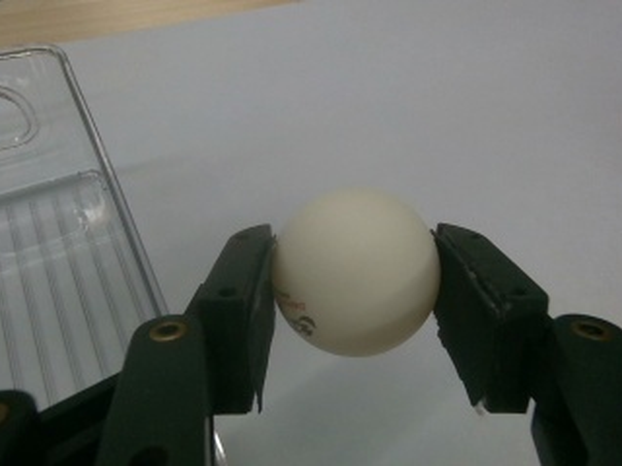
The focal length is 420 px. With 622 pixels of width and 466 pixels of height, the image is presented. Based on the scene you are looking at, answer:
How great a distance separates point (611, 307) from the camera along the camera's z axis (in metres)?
0.225

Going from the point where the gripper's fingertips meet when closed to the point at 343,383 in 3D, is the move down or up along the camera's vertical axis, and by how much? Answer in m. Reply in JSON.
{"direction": "down", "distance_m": 0.059}

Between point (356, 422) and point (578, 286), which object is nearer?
point (356, 422)

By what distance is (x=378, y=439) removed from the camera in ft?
0.571

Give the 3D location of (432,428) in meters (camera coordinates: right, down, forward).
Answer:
(0.052, 0.084, 0.179)

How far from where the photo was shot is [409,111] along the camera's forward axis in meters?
0.290

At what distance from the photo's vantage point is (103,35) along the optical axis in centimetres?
28.9

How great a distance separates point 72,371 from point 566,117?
0.351 m

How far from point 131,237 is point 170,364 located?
16.3 centimetres

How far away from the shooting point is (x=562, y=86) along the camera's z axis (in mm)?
332

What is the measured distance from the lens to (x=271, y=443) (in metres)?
0.168

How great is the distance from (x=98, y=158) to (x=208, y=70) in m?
0.099

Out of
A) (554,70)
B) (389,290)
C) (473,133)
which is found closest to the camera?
(389,290)

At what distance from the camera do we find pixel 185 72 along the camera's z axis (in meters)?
0.280

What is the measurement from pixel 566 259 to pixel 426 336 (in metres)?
0.104

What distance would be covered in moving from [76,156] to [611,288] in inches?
11.96

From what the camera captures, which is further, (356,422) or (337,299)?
(356,422)

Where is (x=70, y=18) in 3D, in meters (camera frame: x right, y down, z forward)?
(-0.178, -0.159, 0.311)

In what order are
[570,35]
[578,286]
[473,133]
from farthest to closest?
[570,35] > [473,133] > [578,286]

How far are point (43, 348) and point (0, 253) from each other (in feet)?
0.177

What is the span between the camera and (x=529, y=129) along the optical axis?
0.297 metres

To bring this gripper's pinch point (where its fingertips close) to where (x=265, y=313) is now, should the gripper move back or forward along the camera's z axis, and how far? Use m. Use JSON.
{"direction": "back", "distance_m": 0.026}

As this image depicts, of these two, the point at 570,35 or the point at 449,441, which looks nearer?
the point at 449,441

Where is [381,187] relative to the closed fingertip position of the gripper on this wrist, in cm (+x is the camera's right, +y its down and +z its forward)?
(3.2, -3.5, 13.6)

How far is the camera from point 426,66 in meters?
0.321

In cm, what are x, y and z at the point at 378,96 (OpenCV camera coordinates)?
(4.7, -9.6, 29.5)

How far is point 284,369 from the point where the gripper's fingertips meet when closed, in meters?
0.091
